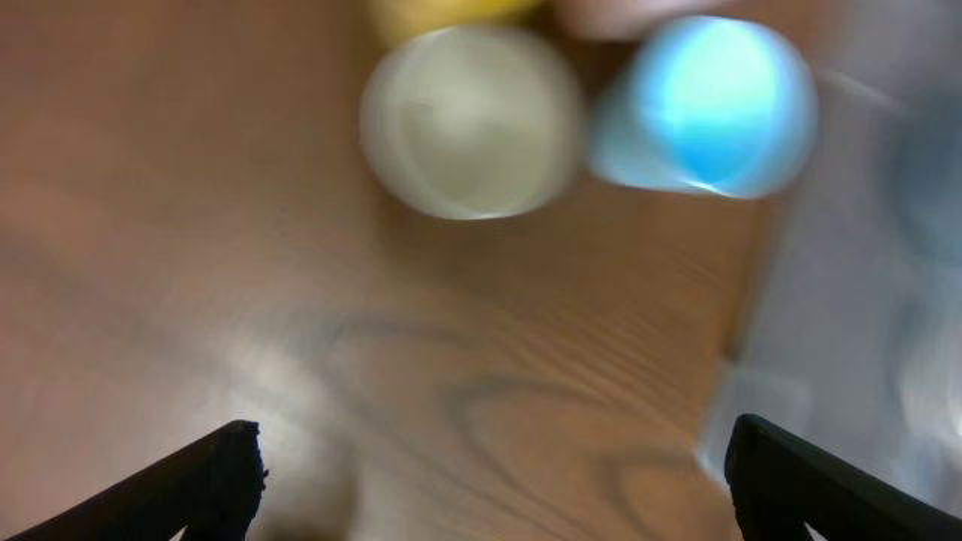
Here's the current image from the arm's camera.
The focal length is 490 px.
Q: So that the arms' paths don't cross, which object should the left-hand arm in the image handle, the pale cup at (469,122) or the blue cup at (704,104)?
A: the pale cup
Q: Sweeping a vertical line from the image's left edge toward its right, would it reach the blue cup at (704,104) before the pale cup at (469,122)?
A: no
Q: Which side of the image centre is crowded by the container at (881,301), left or right?
A: right
